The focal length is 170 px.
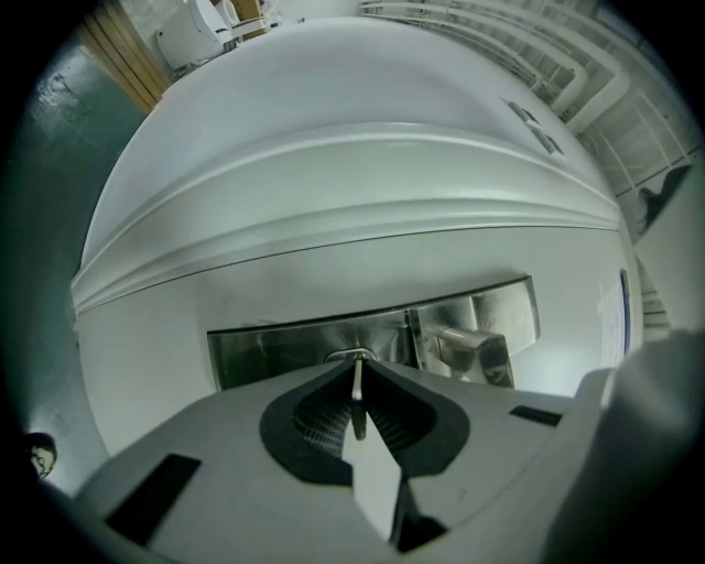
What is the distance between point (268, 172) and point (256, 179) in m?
0.01

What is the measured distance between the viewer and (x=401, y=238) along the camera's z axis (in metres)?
0.14

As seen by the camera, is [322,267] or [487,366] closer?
[487,366]

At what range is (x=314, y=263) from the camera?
0.13 m

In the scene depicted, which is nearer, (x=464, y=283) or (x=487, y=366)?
(x=487, y=366)

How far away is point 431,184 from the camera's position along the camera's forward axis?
0.14m

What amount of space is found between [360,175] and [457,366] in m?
0.17

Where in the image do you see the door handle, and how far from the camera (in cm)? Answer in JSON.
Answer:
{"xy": [476, 350], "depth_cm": 7.1}

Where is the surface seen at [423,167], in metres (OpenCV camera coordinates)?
(0.064, -0.105, 0.133)

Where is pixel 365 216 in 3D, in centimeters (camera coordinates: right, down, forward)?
(0.8, -5.3, 13.5)

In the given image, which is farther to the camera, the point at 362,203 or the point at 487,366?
the point at 362,203

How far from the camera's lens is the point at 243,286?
0.13m

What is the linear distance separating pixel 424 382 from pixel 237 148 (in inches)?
10.14

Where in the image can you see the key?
(356,398)

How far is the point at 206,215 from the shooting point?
0.13 metres

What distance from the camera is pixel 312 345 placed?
0.11 metres

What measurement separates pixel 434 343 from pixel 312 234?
12.9cm

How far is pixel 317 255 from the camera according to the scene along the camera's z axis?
5.19 inches

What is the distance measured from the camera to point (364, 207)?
134 millimetres
